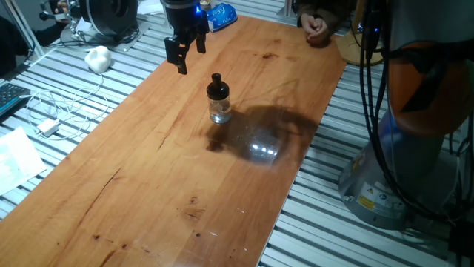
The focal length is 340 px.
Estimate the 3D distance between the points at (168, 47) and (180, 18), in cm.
6.7
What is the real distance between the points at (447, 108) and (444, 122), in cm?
2.1
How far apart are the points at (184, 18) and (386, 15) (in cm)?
39.6
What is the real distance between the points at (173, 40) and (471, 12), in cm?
52.2
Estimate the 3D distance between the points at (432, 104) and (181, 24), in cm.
49.9
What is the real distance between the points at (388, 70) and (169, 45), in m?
0.442
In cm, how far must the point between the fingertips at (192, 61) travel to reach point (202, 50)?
4.3
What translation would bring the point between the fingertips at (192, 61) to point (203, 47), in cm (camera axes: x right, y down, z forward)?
2.4, -3.7, 1.1
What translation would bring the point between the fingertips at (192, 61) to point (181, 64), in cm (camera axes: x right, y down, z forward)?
-2.0, 1.9, -5.7
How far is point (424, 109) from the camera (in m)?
0.487
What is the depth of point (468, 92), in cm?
46.9
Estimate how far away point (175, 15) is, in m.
0.710
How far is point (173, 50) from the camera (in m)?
0.736
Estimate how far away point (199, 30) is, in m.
0.788
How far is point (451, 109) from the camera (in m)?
0.475
